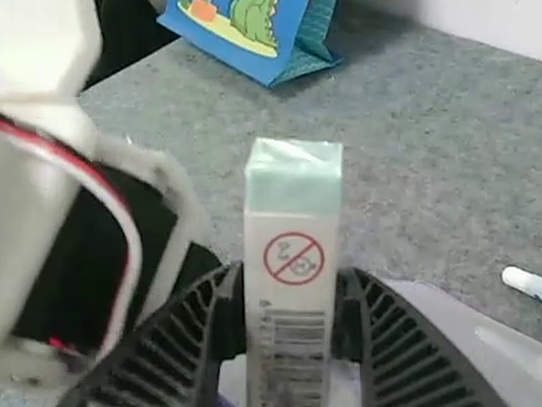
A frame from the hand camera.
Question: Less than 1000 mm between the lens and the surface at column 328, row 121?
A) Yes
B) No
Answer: A) Yes

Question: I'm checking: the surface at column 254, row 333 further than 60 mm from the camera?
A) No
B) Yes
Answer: B) Yes

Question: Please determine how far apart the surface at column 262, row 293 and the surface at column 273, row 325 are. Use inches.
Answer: 0.3 in

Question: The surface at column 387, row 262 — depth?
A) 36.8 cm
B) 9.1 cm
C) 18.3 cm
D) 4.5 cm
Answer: A) 36.8 cm

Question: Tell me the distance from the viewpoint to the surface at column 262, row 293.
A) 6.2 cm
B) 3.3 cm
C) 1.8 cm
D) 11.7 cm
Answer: D) 11.7 cm

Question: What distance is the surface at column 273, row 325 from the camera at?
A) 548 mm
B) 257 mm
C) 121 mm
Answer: C) 121 mm

